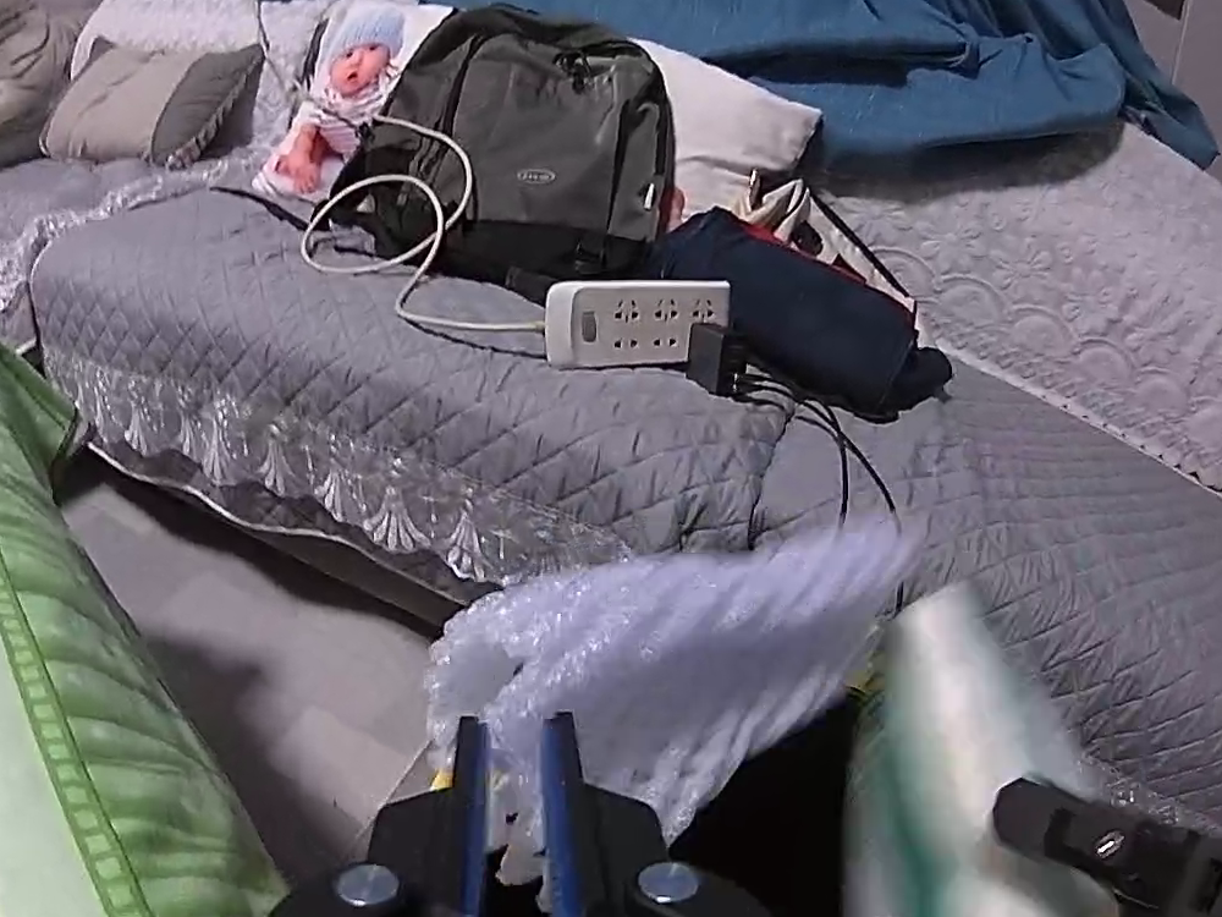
**Question:** If you had to point to where the baby doll isn't, would you point right or left of centre?
**Answer:** right

**Question:** Is it true that the baby doll is anywhere but the left half of the image?
**Answer:** no

**Question:** In a camera coordinate system whose z axis points into the scene, would the white power strip sit at a higher z than the baby doll?
**Answer:** no

**Question:** After applying np.flipud to the image, which would appear higher, the baby doll or the white power strip?
**Answer:** the white power strip

